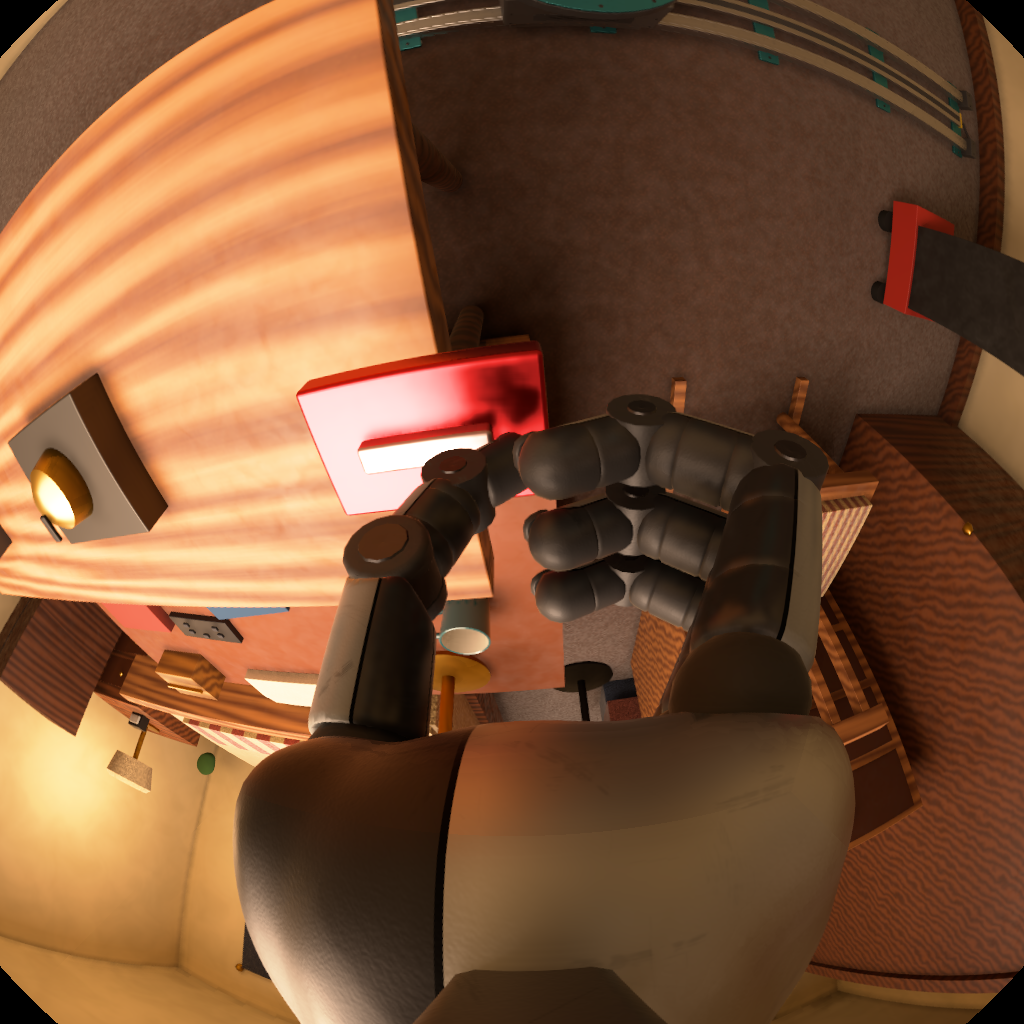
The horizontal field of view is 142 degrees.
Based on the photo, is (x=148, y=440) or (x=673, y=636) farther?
(x=673, y=636)

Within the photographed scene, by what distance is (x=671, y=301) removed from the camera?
35.72 inches

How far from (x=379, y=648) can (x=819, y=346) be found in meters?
1.411

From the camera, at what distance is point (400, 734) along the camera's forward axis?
0.062m

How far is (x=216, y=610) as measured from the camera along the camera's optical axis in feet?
2.453

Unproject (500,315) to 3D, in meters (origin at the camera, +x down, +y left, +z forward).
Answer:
(-0.485, 0.028, 0.940)

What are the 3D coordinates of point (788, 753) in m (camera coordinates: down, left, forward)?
(0.022, -0.026, 0.027)

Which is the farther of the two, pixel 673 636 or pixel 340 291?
pixel 673 636

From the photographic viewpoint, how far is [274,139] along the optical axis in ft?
0.417

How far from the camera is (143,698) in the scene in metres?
1.103

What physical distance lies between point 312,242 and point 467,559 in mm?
252

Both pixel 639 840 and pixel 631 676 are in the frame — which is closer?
pixel 639 840

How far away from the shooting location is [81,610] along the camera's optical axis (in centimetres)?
143.0

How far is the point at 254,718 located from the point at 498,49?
1.992 meters

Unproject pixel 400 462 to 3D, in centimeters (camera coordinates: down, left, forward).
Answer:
(-1.8, 4.0, 14.4)

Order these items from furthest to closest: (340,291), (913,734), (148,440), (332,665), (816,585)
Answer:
(913,734)
(148,440)
(340,291)
(332,665)
(816,585)

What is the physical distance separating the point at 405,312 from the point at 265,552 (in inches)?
9.72

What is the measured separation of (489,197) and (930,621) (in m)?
1.698

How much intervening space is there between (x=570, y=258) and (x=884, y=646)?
159.6 centimetres

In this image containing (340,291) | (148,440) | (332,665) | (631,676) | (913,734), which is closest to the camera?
(332,665)

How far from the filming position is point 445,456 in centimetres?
12.1

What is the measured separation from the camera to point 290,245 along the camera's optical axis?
0.170 m

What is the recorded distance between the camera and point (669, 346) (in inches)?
38.93
